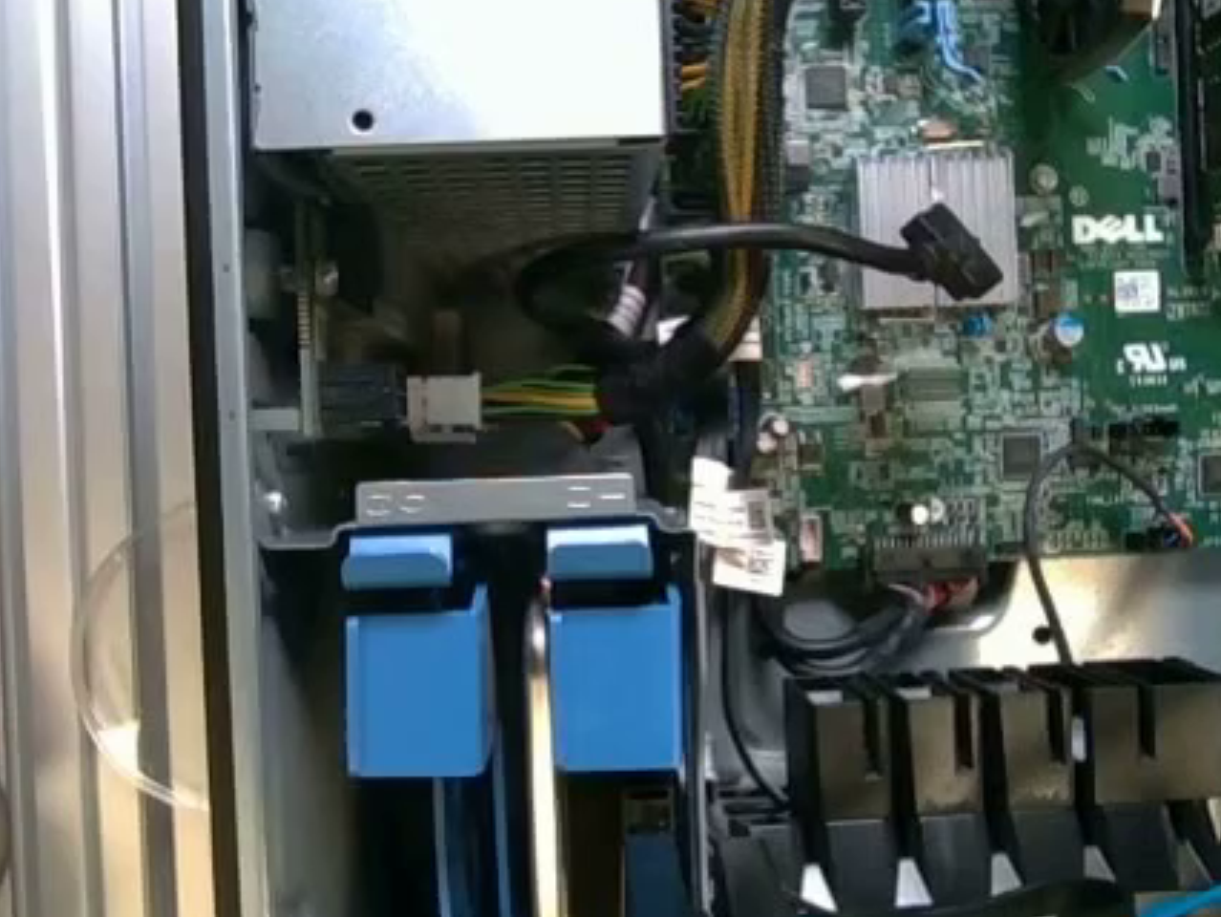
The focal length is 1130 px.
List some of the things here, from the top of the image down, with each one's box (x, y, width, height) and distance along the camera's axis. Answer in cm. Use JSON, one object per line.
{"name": "silver heatsink", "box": [857, 149, 163, 163], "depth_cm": 31.3}
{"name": "blue plastic drive bracket", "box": [545, 524, 108, 58], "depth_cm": 17.9}
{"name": "blue plastic drive bracket", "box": [341, 533, 112, 57], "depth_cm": 17.8}
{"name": "blue plastic drive bracket", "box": [347, 585, 149, 194], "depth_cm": 18.2}
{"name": "blue plastic drive bracket", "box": [550, 587, 135, 187], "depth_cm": 18.4}

